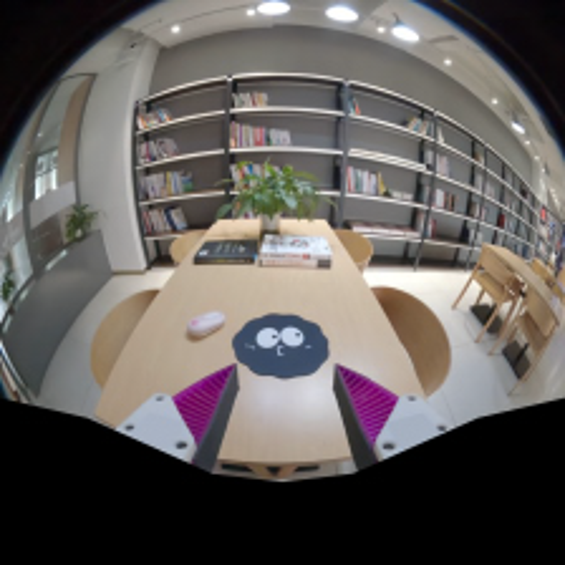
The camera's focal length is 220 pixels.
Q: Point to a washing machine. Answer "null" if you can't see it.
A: null
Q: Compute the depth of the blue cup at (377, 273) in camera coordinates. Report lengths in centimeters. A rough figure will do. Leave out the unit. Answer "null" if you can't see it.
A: null
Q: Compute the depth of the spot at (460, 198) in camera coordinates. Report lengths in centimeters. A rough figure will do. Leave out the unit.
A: 215
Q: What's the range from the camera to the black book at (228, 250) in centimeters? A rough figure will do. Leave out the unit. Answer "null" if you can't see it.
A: 86
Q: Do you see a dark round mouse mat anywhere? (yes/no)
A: yes
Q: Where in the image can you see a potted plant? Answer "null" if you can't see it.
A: (273, 190)
